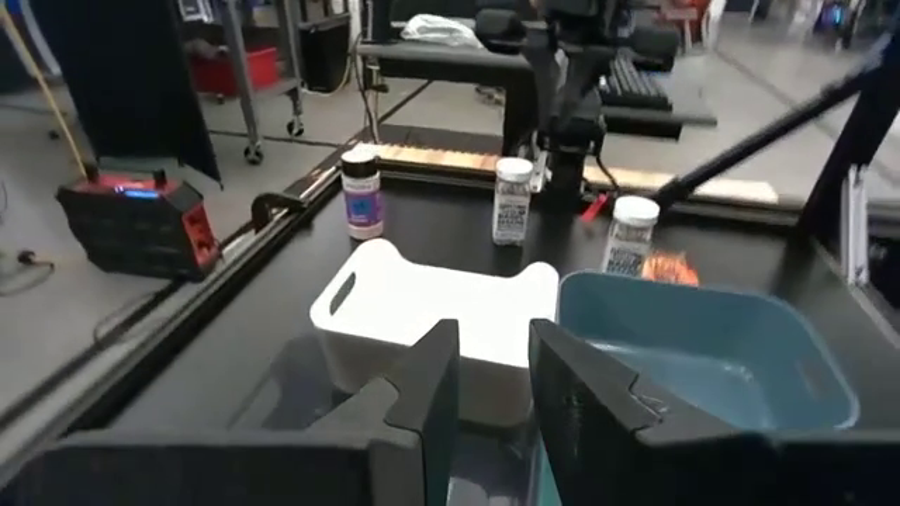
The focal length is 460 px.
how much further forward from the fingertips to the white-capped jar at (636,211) ~37.0 centimeters.
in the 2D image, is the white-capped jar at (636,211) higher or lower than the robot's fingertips Higher.
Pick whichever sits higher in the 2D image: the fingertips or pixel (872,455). The fingertips.
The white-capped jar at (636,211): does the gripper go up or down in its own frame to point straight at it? Down.
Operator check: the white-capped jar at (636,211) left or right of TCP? Right.
